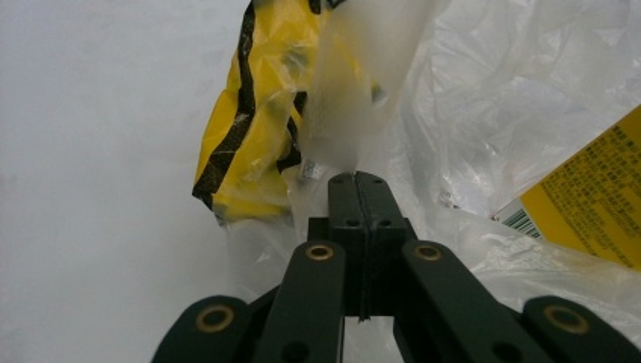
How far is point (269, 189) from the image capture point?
109 mm

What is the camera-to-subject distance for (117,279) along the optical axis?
12.9cm

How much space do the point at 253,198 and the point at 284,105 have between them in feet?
0.130

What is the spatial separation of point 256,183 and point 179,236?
51 millimetres

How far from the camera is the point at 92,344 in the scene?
11.7 centimetres

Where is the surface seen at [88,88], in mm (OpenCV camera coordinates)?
(-126, -51, 177)

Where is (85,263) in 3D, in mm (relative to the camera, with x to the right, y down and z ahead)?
(-95, 33, 131)

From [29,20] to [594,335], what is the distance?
29.3 cm

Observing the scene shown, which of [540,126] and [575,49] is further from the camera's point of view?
[575,49]

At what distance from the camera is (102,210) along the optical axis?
14.3 cm

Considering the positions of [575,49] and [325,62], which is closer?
[325,62]

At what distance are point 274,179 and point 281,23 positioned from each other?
0.048 meters

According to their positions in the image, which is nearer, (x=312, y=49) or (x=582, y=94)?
(x=312, y=49)

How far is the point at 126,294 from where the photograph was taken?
127 mm

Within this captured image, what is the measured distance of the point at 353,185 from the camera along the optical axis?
3.84 inches

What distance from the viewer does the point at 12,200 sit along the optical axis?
5.57 inches

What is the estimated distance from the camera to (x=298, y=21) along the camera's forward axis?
0.089 meters
